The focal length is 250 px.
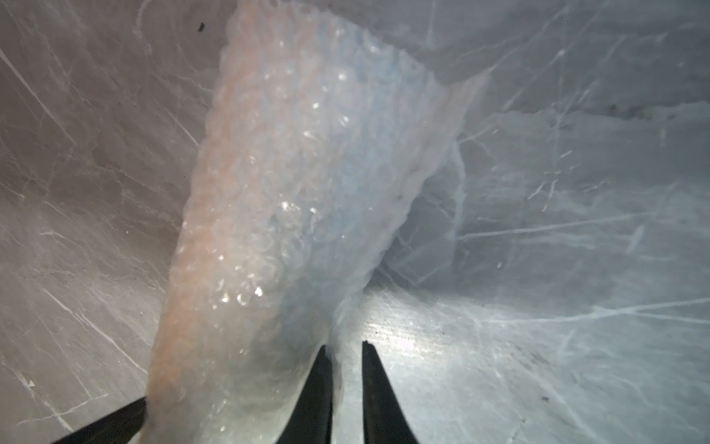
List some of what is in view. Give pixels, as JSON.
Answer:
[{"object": "bubble wrap", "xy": [287, 193]}]

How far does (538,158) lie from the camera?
103mm

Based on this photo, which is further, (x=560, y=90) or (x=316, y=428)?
(x=560, y=90)

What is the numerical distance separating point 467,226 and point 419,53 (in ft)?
0.25

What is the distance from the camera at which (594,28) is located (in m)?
0.09

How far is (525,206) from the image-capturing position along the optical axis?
107 millimetres

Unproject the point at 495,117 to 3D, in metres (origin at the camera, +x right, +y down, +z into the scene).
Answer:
(0.063, -0.039, 0.105)

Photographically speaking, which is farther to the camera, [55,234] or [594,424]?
[55,234]

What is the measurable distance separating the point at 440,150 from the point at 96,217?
22.5cm

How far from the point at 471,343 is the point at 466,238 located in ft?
0.16

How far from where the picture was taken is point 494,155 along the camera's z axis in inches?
4.23

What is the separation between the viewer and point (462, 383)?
4.86 inches

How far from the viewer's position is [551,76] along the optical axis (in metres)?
0.10

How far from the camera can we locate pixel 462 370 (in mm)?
123

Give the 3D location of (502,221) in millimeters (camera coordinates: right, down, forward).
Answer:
(68, 2, 110)

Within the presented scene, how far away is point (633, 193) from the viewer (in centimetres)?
9.7

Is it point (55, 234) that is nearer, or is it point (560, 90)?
point (560, 90)

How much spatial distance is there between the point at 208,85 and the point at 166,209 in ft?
0.25
